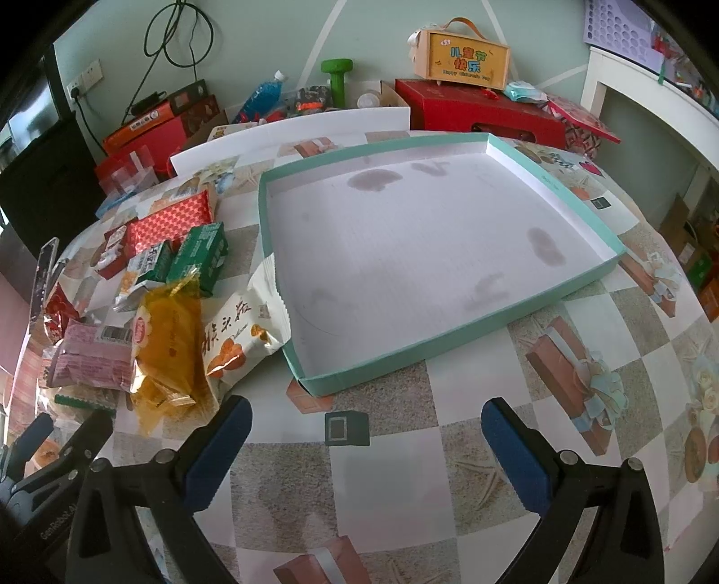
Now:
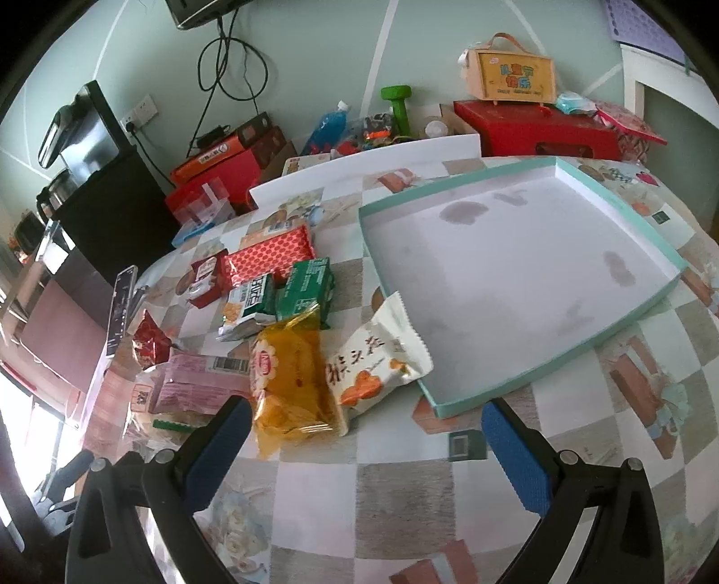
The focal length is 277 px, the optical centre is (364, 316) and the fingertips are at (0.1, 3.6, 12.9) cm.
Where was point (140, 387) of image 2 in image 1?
[45, 362]
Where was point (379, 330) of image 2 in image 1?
[250, 295]
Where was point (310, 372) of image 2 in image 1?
[186, 342]
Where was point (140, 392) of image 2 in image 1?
[45, 367]
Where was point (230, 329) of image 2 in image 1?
[125, 299]
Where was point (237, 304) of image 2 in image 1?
[134, 272]
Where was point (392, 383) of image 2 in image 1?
[255, 352]
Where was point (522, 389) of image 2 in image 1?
[415, 367]
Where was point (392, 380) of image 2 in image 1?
[253, 349]
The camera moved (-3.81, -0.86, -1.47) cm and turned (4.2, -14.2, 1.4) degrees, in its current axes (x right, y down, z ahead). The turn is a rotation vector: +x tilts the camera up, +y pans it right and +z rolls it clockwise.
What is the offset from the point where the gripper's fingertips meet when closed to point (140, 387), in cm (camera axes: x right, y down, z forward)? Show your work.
Match in image 1: (45, 362)
Lens distortion: too large to triangulate
Depth by eye ~ 19.7 cm
Right of the camera ~ -21.7 cm
Down from the camera ~ 6.9 cm
Offset = (right, down, depth) - fingertips = (-21.7, 6.9, 19.7) - (0.1, 3.6, 12.9) = (-21.8, 3.3, 6.8) cm
Would the fingertips close on that exact spot? no
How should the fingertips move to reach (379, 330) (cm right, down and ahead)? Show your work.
Match in image 1: (250, 295)
Lens distortion: too large to triangulate
Depth by eye ~ 18.5 cm
Right of the camera = (x - centre x) * depth / focal length = (379 - 364) * 18.5 / 277 = 1.0 cm
Down from the camera = (y - centre y) * depth / focal length = (330 - 316) * 18.5 / 277 = 0.9 cm
Offset = (right, down, depth) - fingertips = (1.0, 0.9, 18.5) - (0.1, 3.6, 12.9) = (0.9, -2.7, 5.6) cm
Would the fingertips close on that exact spot? no
